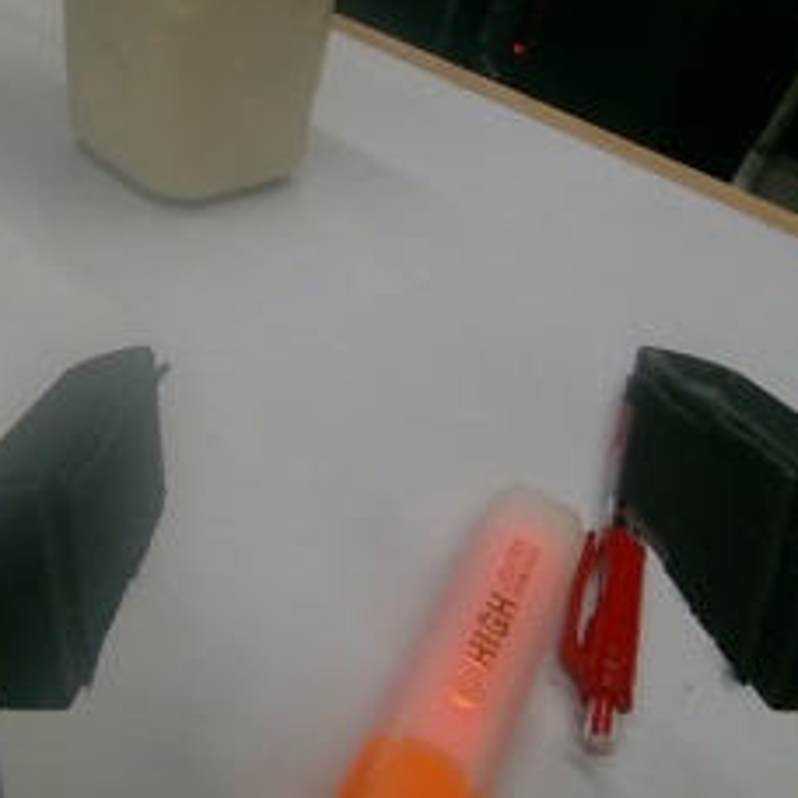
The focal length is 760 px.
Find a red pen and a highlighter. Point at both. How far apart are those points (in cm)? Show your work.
Red pen: at (596, 645), depth ≈ 16.6 cm
Highlighter: at (432, 754), depth ≈ 13.5 cm
Gap across the image ≈ 4.1 cm
Depth gap = 16.6 - 13.5 = 3.1 cm
Straight-line distance = sqrt(gap across the image^2 + depth gap^2) = sqrt(4.1^2 + 3.1^2) = 5.1 cm
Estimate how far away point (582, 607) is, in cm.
17.9
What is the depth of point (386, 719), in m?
0.145
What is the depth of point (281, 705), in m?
0.153
